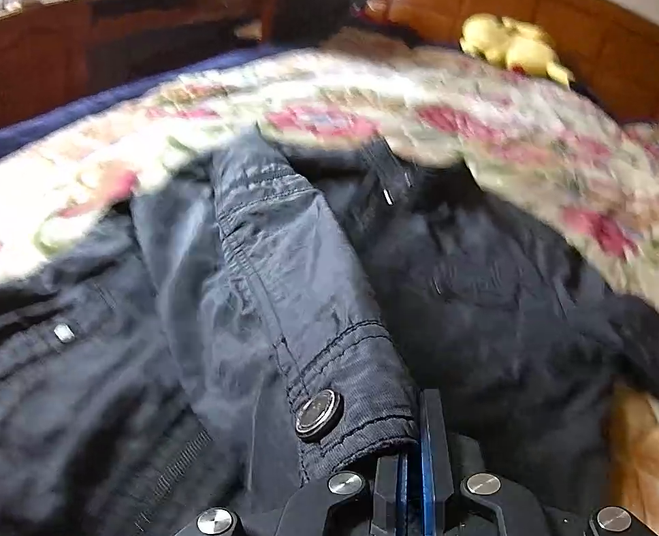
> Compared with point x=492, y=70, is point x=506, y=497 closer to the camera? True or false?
true
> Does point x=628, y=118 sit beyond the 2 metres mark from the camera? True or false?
false
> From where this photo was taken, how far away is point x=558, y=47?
roughly 1.41 metres
